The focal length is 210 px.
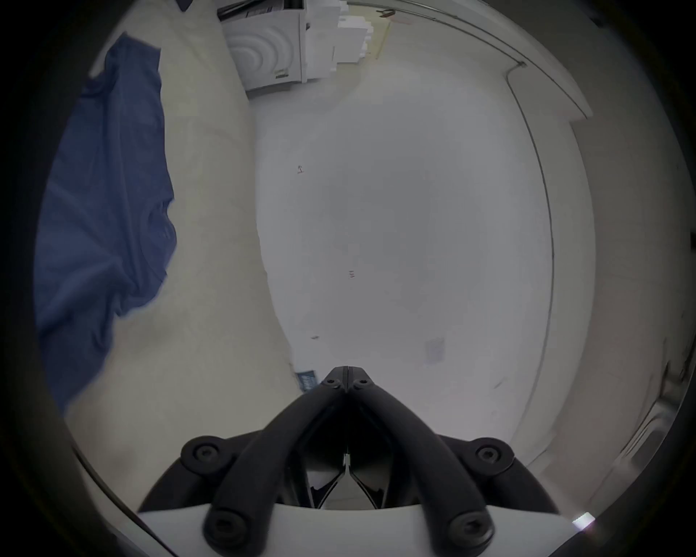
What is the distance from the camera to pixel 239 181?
0.727 m

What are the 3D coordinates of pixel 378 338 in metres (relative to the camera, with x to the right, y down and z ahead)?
(0.193, 0.382, 1.272)

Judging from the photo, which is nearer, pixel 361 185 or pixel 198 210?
pixel 198 210

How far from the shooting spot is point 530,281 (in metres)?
1.447

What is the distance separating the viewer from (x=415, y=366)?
4.425 feet

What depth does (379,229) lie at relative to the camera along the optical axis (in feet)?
3.856

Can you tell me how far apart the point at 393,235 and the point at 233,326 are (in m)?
0.985

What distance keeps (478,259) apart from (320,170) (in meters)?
1.230

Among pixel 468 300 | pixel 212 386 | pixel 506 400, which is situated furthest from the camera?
pixel 506 400

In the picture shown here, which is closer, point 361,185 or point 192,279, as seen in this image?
point 192,279

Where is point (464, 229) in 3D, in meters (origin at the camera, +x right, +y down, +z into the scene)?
(0.807, -0.344, 1.261)

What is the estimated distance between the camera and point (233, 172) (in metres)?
0.644

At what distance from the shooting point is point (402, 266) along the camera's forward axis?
4.031 ft

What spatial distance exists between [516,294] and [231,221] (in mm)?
2075

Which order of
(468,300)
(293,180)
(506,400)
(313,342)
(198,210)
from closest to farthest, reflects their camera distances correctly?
(198,210) < (293,180) < (313,342) < (468,300) < (506,400)

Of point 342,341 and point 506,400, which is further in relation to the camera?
point 506,400

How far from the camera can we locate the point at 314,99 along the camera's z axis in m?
0.989

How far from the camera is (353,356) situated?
1.262m

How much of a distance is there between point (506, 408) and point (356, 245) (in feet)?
8.412

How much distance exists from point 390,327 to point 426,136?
1327 mm

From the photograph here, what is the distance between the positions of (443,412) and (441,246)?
1.460 meters

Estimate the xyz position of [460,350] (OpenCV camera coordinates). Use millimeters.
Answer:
(871, 553, 1393)

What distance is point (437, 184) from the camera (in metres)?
1.188
